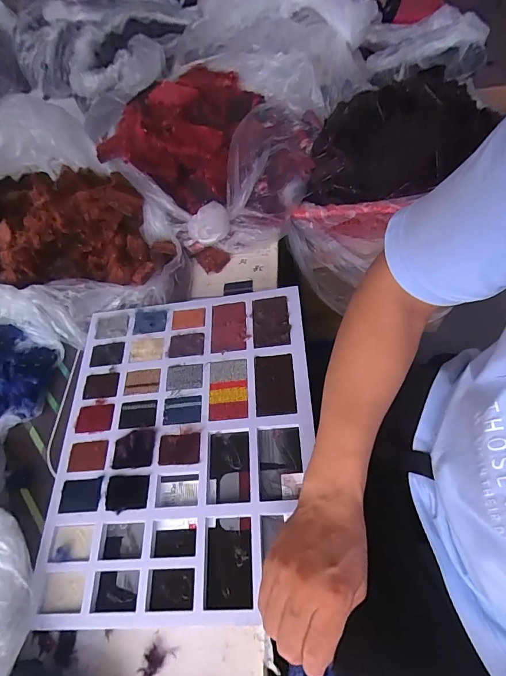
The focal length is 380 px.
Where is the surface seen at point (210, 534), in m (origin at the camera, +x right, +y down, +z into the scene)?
(-0.050, 0.234, 0.452)

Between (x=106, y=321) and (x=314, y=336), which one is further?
(x=314, y=336)

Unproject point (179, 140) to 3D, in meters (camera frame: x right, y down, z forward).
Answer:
(-0.139, -0.372, 0.715)

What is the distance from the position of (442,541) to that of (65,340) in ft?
1.89

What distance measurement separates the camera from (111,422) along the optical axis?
540mm

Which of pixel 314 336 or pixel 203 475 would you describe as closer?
pixel 203 475

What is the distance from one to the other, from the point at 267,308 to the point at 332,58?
684 mm

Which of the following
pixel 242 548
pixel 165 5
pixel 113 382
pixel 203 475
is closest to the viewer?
pixel 242 548

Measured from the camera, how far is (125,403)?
54.7cm

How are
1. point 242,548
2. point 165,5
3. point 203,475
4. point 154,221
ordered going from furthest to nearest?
point 165,5 → point 154,221 → point 203,475 → point 242,548

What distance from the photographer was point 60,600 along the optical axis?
43.6 cm

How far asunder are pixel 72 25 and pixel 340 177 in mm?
801

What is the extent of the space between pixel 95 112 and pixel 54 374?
550mm

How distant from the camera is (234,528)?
0.45 metres

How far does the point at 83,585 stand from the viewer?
0.44 meters

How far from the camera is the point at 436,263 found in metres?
0.33

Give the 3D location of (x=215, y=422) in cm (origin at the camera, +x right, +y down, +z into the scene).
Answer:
(-5.1, 11.3, 51.0)

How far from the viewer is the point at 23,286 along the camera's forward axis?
2.053 feet

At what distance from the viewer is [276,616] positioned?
12.12 inches

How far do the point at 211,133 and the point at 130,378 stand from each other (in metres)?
0.49

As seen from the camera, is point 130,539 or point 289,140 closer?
point 130,539

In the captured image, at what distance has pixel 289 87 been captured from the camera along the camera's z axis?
78.4cm

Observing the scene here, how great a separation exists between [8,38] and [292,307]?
1.18m
